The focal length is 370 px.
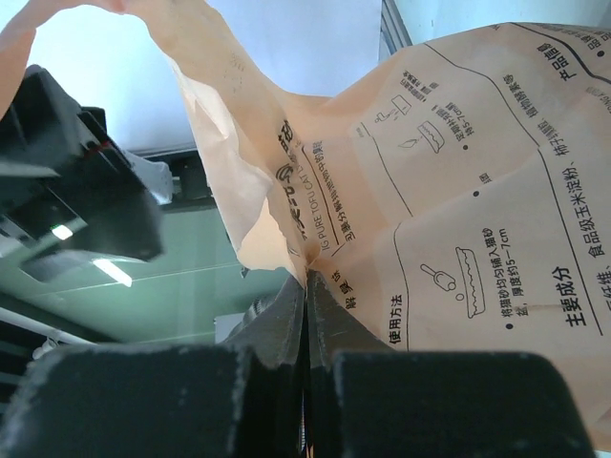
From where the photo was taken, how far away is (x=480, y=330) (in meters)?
0.132

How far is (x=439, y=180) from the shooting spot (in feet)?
0.531

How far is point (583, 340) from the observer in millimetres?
120

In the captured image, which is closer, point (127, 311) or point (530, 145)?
point (530, 145)

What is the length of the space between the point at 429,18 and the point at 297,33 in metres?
0.290

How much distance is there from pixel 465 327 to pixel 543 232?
4.5cm

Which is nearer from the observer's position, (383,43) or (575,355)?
(575,355)

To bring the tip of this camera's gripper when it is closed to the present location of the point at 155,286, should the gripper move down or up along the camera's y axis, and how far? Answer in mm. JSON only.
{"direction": "down", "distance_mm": 275}

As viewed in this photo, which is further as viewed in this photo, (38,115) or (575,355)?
(38,115)

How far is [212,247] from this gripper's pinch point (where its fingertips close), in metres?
1.642

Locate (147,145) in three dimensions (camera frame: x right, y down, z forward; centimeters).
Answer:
(-36.8, -19.6, 84.2)

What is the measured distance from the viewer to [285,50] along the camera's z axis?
0.726 meters

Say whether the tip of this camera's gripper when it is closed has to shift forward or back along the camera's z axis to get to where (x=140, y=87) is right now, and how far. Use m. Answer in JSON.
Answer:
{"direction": "forward", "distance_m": 0.564}

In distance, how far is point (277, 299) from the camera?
106mm

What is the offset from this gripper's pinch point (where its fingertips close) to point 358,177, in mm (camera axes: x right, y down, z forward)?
(23, -41, 18)

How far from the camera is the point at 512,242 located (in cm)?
13.9

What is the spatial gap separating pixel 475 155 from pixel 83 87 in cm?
77.8

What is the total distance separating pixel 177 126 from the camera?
0.805 m

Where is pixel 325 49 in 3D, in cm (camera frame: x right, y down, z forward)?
(3.0, -36.0, 73.2)

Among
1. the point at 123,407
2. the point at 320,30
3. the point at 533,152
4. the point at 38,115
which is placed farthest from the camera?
the point at 320,30

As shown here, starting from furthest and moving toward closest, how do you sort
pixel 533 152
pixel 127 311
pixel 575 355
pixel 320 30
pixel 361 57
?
pixel 127 311 > pixel 361 57 > pixel 320 30 > pixel 533 152 > pixel 575 355

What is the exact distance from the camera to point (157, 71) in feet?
2.266

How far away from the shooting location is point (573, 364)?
0.118 meters

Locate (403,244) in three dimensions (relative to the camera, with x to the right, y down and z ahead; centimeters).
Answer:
(3.7, 0.5, 14.8)

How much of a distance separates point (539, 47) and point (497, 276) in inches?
4.07

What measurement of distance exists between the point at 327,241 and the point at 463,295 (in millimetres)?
56

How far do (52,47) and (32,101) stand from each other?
56.6cm
